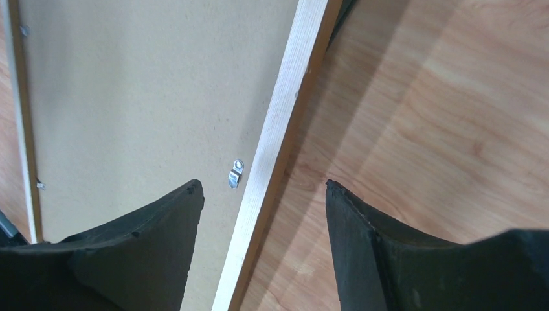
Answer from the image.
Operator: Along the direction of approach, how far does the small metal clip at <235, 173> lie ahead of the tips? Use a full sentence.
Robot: Measured along the approach axis, the fingertips are short of the small metal clip at <235, 173> by 0.035m.
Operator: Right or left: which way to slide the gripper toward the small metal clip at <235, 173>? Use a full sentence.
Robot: Relative to the end effector, the small metal clip at <235, 173> falls on the left.
